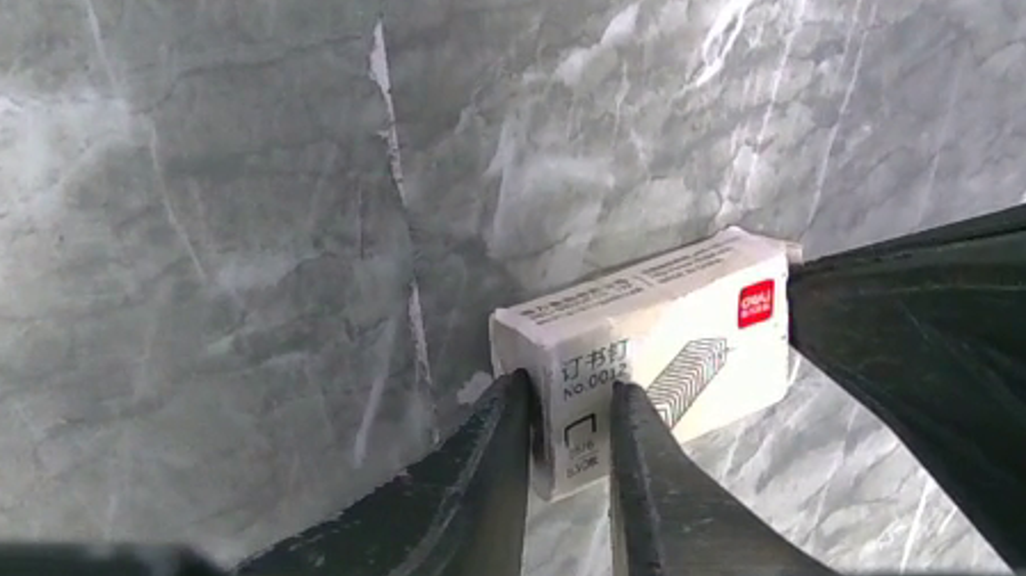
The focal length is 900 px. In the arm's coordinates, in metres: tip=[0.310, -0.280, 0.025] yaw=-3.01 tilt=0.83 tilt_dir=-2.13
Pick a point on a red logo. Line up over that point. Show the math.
Red logo: at (755, 307)
Going straight down, the gripper lands at: (571, 397)
Gap right in the picture ≈ 0.040 m
Gap up in the picture ≈ 0.009 m
Picture right, in the arm's axes = (cos(yaw), sin(yaw)) = (cos(-3.01), sin(-3.01)) = (-0.991, -0.131)
Picture up, in the arm's axes = (-sin(yaw), cos(yaw)) = (0.131, -0.991)
Move = gap right × picture right + gap up × picture up = 0.040 × (-0.991, -0.131) + 0.009 × (0.131, -0.991) = (-0.038, -0.014) m
New position = tip + move = (0.310, -0.280) + (-0.038, -0.014) = (0.272, -0.294) m
Length of the move = √((-0.038)² + (-0.014)²) = 0.040 m
Lined up before moving (within 0.02 m)? 0.040 ≥ 0.02, so no
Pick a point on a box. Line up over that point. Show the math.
Box: at (688, 321)
Going straight down, the gripper lands at: (571, 397)
Gap right in the picture ≈ 0.024 m
Gap up in the picture ≈ 0.010 m
Picture right, in the arm's axes = (cos(yaw), sin(yaw)) = (cos(-3.01), sin(-3.01)) = (-0.991, -0.131)
Picture up, in the arm's axes = (-sin(yaw), cos(yaw)) = (0.131, -0.991)
Move = gap right × picture right + gap up × picture up = 0.024 × (-0.991, -0.131) + 0.010 × (0.131, -0.991) = (-0.022, -0.013) m
New position = tip + move = (0.310, -0.280) + (-0.022, -0.013) = (0.288, -0.293) m
Length of the move = √((-0.022)² + (-0.013)²) = 0.026 m
Lined up before moving (within 0.02 m)? 0.026 ≥ 0.02, so no
